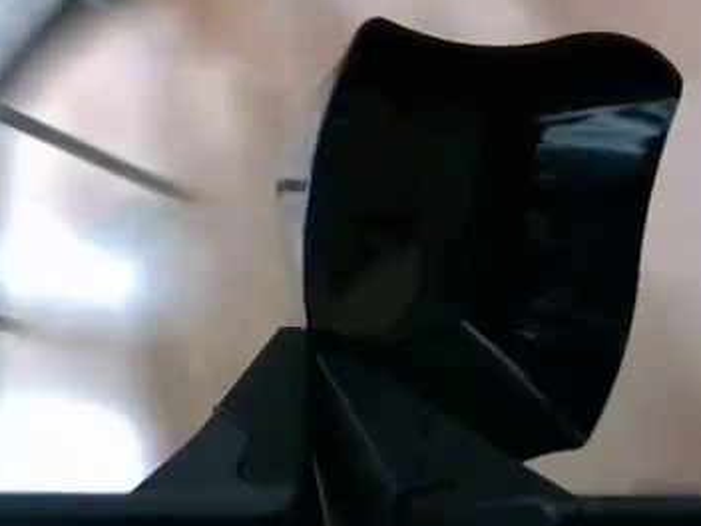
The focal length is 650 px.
Compute the depth of the black plate at (492, 218) in camera coordinates. (Unit: cm) Digits only.
Answer:
14.5
From this vantage point, how far off is point (156, 323) (cm)? Digits only.
Answer:
43.6
What's the depth to point (532, 172) (cm)? Digits only.
Answer:
14.5
Judging from the image, how far is the black plate at (492, 218) from point (156, 323) (cm)? Digits only.
Answer:
33.9
Determine whether point (423, 439) or point (237, 365) is closer to the camera.
Answer:
point (423, 439)
Of point (307, 82) and point (542, 134), which is a longer way from the camera?
Answer:
point (307, 82)
